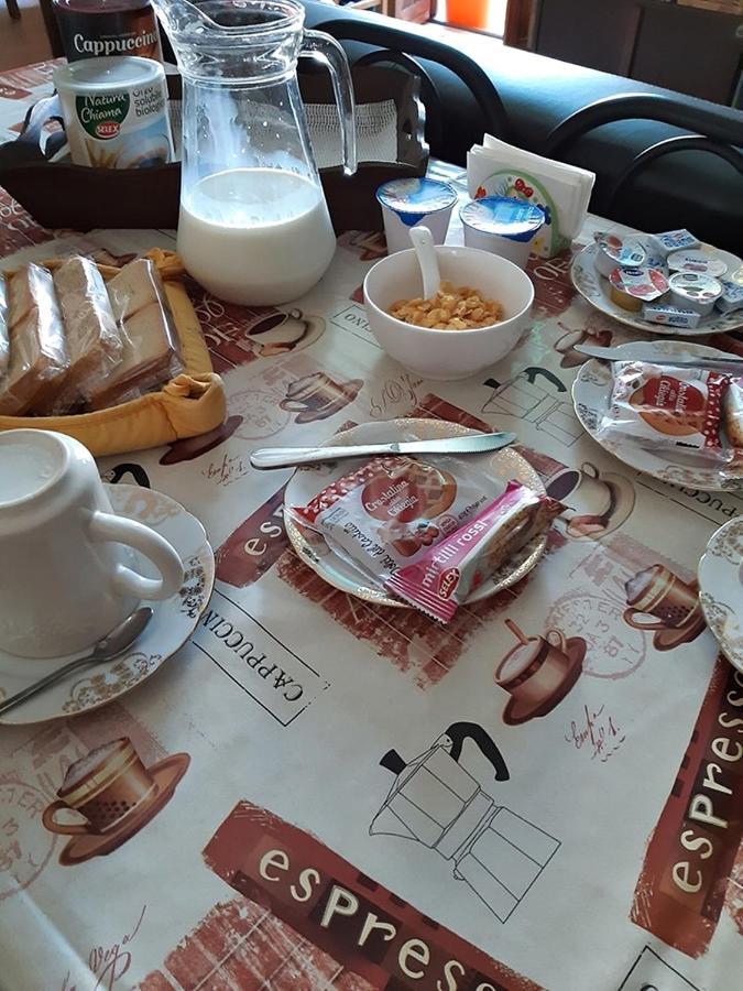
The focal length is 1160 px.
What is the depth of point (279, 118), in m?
1.000
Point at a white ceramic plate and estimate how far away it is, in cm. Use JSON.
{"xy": [392, 433], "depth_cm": 88.2}
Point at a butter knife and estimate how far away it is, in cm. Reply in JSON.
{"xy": [380, 450], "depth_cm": 85.1}
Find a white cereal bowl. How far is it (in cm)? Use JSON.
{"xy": [447, 344], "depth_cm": 90.4}
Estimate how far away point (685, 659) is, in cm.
75.4
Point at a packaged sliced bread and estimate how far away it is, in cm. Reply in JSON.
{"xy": [86, 330], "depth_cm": 89.3}
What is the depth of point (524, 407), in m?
0.939
